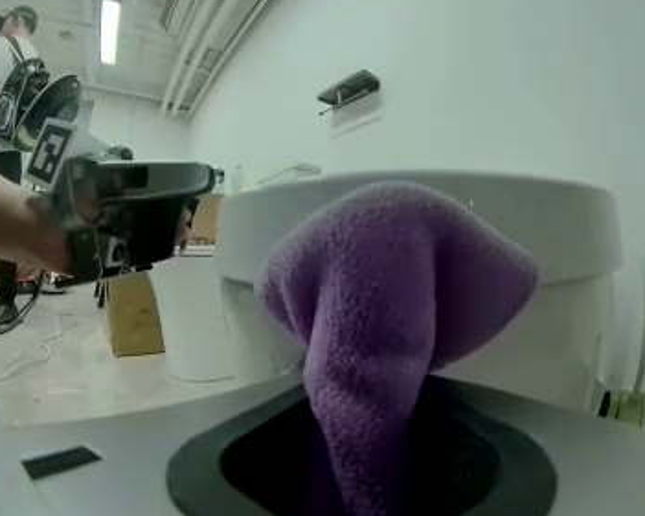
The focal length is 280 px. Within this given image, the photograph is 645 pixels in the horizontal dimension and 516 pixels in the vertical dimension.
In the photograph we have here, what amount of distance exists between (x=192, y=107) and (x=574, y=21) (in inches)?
170.28

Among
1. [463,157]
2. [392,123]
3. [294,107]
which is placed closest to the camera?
[463,157]

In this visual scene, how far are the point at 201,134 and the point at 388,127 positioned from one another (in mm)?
2998

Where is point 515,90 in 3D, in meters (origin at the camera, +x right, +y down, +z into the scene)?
(0.493, -0.435, 0.543)

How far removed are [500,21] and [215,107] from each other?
2.86 meters

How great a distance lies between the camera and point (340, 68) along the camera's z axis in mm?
1101

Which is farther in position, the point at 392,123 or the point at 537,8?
the point at 392,123

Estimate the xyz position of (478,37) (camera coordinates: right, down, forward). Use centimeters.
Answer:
(44.7, -65.6, 59.9)

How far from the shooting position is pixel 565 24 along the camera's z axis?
0.40m

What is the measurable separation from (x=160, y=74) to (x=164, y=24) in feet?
4.37

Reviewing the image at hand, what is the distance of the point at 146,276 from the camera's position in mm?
958

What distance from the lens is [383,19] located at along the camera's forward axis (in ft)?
2.92

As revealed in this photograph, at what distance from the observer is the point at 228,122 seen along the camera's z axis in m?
2.31

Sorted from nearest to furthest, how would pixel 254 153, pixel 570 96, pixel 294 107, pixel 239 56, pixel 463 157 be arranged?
1. pixel 570 96
2. pixel 463 157
3. pixel 294 107
4. pixel 254 153
5. pixel 239 56

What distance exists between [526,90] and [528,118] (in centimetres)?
8.0

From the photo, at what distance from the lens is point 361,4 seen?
3.250 ft

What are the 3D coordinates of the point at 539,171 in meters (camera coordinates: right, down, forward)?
(0.510, -0.202, 0.521)

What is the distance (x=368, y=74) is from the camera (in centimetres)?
88.0

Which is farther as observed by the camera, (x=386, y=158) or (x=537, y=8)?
(x=386, y=158)

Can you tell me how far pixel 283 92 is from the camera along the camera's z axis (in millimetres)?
1514

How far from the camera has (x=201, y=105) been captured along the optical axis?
10.774 feet

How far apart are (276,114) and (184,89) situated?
2456mm
